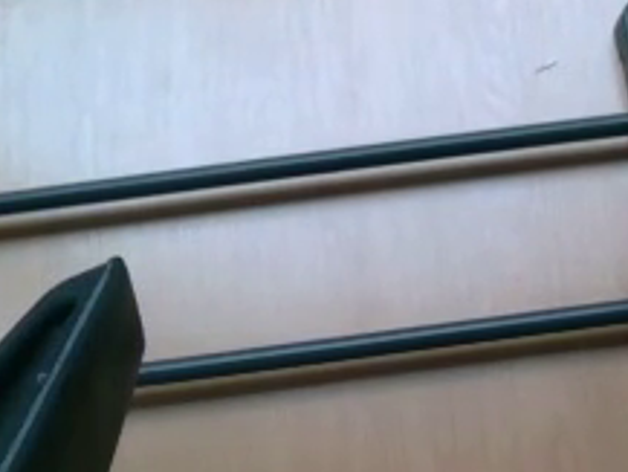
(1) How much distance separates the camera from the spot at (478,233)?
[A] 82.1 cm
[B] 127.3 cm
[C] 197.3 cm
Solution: A
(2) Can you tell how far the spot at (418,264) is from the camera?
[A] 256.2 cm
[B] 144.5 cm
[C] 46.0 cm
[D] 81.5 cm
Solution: D
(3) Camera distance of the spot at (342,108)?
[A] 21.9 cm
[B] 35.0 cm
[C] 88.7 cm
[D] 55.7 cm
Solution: C
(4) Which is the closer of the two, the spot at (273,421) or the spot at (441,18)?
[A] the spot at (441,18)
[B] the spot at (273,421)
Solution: B
